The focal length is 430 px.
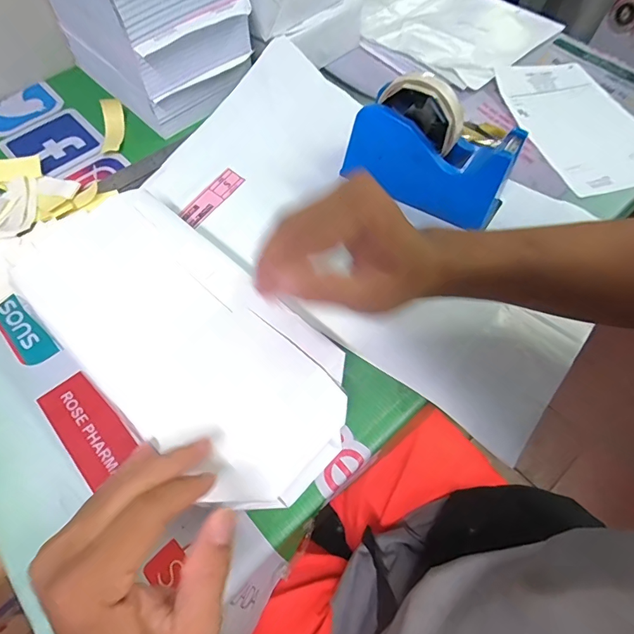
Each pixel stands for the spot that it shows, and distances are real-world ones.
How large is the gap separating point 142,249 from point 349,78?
38.6 cm

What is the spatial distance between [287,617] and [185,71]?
1.883 feet

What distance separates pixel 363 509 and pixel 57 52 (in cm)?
68.3

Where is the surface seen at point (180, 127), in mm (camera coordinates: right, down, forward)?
(-160, -218, 500)

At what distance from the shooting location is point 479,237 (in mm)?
301

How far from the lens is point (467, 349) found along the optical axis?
376 mm

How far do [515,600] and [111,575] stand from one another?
253mm

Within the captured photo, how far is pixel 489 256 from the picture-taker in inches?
11.13

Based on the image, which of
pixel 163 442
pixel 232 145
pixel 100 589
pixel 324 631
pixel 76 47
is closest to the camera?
pixel 100 589

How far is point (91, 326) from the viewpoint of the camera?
311 mm

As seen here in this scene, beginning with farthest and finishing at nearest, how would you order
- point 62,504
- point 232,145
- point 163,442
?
point 232,145, point 62,504, point 163,442

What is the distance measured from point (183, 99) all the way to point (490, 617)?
56.1 centimetres

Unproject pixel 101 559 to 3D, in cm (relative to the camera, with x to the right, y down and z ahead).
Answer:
(-9.7, 11.0, 18.2)

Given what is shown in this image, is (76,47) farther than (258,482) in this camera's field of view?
Yes

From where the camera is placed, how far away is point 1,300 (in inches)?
14.95

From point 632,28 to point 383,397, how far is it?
5.890 feet

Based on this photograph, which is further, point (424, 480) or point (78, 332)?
point (424, 480)

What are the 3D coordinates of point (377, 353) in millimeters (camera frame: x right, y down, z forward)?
(51, 32, 365)

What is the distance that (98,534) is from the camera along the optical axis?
189mm

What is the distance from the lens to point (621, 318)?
0.303 metres

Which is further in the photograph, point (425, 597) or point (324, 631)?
point (324, 631)

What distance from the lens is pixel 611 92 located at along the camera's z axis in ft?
1.849

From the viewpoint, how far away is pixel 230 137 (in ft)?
1.558
